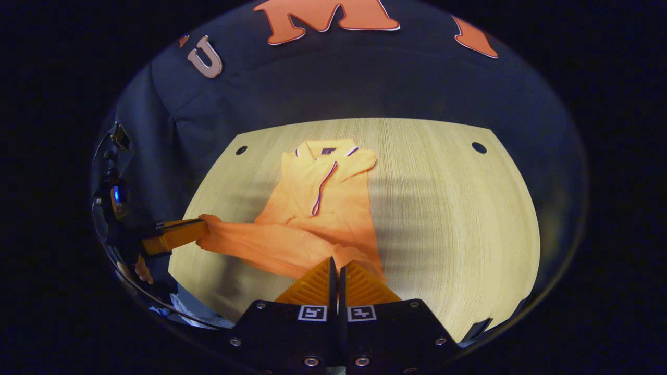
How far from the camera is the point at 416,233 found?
0.26 metres

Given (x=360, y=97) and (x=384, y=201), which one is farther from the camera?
(x=360, y=97)

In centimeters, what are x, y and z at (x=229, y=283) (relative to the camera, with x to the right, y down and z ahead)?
(-23.1, 22.6, 25.9)

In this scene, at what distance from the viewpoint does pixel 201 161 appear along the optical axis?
29.32 inches

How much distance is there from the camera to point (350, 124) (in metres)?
0.53

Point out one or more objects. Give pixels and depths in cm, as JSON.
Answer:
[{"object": "wooden table", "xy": [447, 208], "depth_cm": 27.9}, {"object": "orange polo shirt", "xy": [322, 203], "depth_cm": 33.1}]

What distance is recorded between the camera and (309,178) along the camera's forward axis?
0.39 meters

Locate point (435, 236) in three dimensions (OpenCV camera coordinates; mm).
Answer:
(182, 89, 250)

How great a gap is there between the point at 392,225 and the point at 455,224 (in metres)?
0.13

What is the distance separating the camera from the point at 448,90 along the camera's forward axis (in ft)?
1.06

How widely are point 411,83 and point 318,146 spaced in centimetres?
37.1

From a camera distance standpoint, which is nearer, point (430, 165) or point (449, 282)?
point (449, 282)

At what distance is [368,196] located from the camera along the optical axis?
33.6 cm

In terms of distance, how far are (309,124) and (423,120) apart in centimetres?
42.8

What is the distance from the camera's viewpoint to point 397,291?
20.7cm

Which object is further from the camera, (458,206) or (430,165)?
(430,165)

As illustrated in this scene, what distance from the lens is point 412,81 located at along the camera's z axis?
344 millimetres

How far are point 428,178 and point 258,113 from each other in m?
0.66
